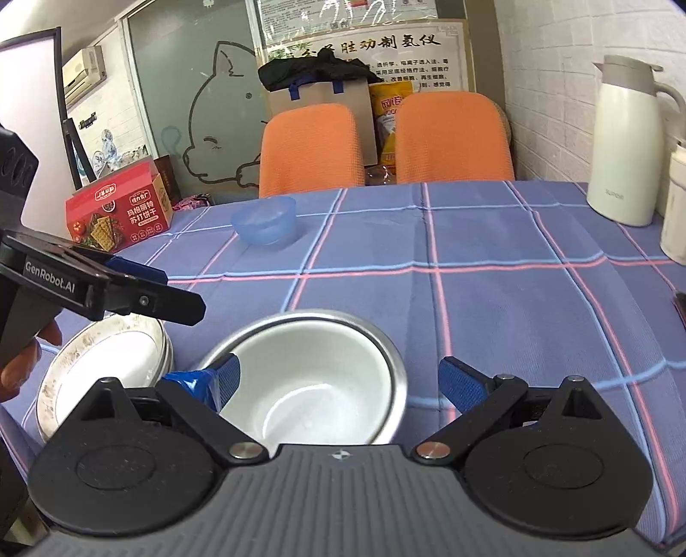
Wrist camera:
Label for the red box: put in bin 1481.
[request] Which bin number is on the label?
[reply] Bin 1481
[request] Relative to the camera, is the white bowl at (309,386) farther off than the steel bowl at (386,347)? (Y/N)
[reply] Y
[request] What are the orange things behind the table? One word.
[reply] Chairs
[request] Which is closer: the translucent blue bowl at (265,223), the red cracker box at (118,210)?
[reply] The translucent blue bowl
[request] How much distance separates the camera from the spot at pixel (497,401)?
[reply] About 75 mm
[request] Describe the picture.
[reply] A black robot gripper reaches over a table with a blue checked cloth, with bowls, plates, a red box and a pale jug on it.
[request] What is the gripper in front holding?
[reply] It isn't holding anything; its jaws are open around a silver-rimmed bowl.
